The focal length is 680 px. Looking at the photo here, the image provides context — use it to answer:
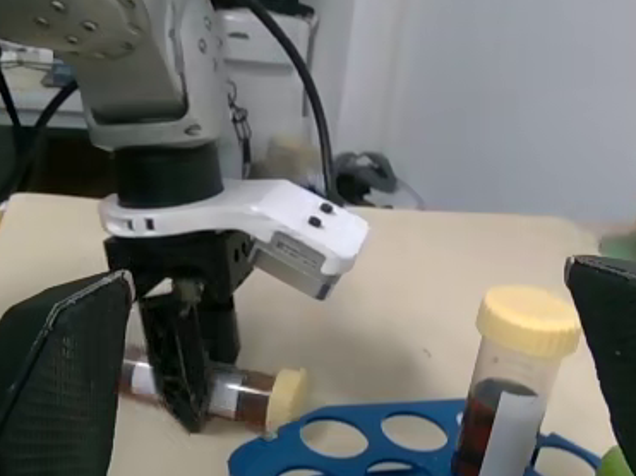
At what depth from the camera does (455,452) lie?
0.254 metres

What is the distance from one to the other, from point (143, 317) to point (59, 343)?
24.4 centimetres

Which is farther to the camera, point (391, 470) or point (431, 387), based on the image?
point (431, 387)

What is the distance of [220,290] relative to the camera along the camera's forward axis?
30.2cm

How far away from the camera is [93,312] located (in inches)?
3.42

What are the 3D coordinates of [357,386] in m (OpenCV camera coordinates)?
(0.022, 0.084, 0.379)

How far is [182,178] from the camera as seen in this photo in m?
0.287

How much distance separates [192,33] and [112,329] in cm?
19.6

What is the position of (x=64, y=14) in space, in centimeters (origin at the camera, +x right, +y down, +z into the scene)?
(-8.6, -7.6, 23.0)

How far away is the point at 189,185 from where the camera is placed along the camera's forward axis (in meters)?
0.288

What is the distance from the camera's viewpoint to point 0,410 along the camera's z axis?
6.2cm

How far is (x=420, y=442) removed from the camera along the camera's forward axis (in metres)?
0.295

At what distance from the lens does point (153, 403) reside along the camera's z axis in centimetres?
33.1

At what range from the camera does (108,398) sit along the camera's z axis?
88 millimetres

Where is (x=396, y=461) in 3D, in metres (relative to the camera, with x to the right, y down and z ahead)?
(0.031, 0.087, 0.259)

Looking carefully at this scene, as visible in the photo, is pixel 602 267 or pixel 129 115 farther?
pixel 129 115

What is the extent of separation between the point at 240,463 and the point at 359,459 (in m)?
0.046

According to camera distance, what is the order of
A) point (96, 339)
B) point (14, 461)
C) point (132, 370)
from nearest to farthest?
point (14, 461), point (96, 339), point (132, 370)

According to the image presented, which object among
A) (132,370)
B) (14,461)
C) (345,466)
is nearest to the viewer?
(14,461)

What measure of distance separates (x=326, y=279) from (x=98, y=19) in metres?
0.138

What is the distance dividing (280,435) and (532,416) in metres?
0.095

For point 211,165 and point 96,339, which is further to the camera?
point 211,165

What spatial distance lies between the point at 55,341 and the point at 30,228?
0.499 metres
